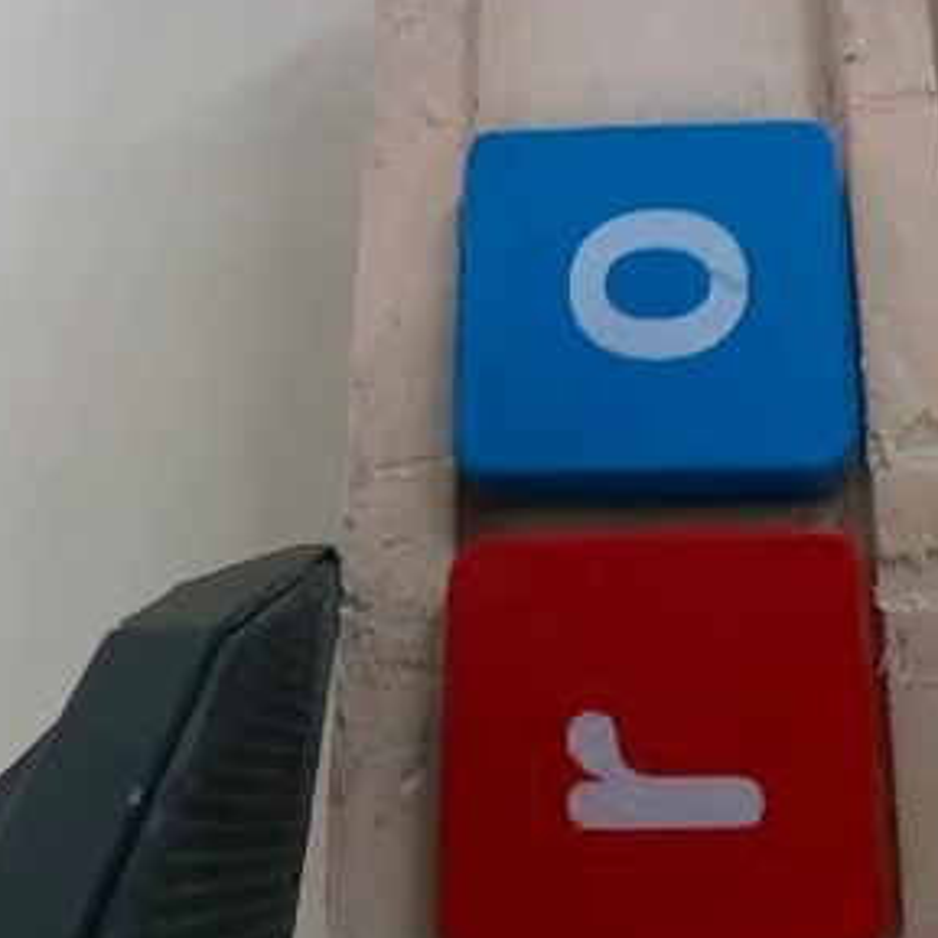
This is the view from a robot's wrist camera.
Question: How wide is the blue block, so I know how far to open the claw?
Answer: My estimate is 3.1 cm.

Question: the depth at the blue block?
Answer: I'd say 10.0 cm.

